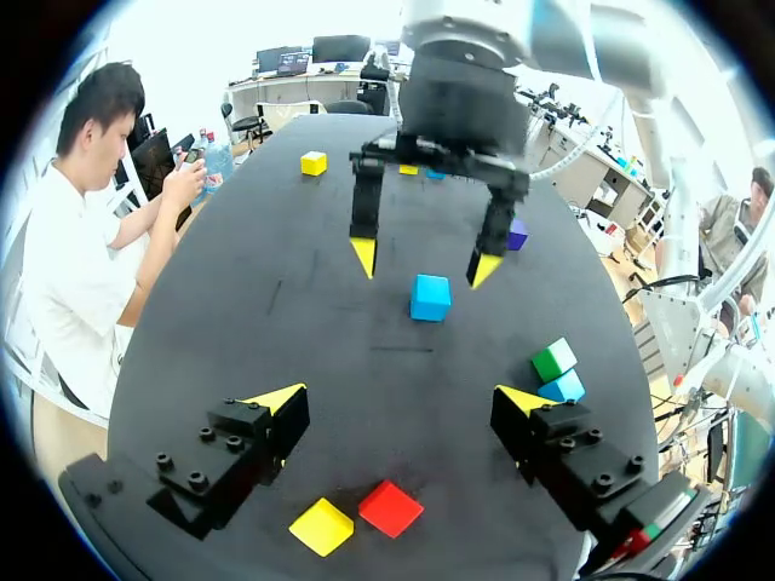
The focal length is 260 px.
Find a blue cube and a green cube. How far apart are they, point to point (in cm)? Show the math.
Blue cube: at (431, 293), depth ≈ 22.2 cm
Green cube: at (555, 360), depth ≈ 20.1 cm
Gap across the image ≈ 13.2 cm
Depth gap = 22.2 - 20.1 = 2.1 cm
Straight-line distance = sqrt(gap across the image^2 + depth gap^2) = sqrt(13.2^2 + 2.1^2) = 13.4 cm
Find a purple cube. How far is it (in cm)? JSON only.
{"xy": [517, 233], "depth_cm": 29.5}
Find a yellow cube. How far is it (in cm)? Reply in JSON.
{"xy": [313, 162], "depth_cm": 34.2}
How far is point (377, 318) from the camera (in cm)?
23.4
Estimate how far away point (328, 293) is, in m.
0.241
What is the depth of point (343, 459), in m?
0.159
